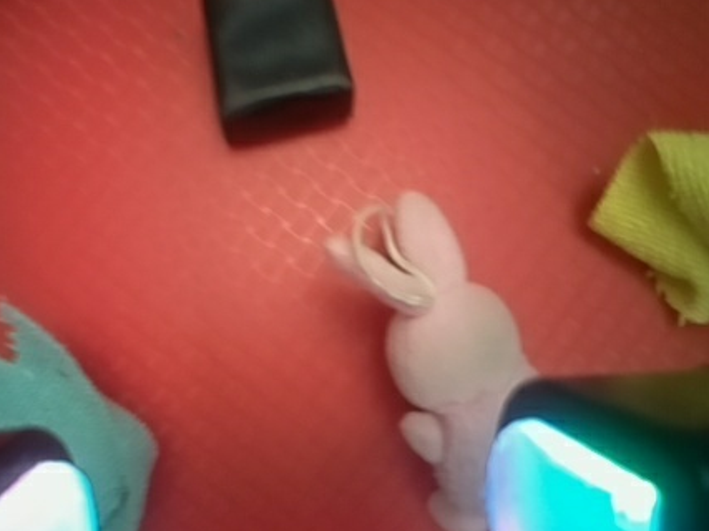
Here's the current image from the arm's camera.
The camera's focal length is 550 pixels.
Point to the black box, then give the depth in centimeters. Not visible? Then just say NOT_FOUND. 278,48, 16.4 centimeters
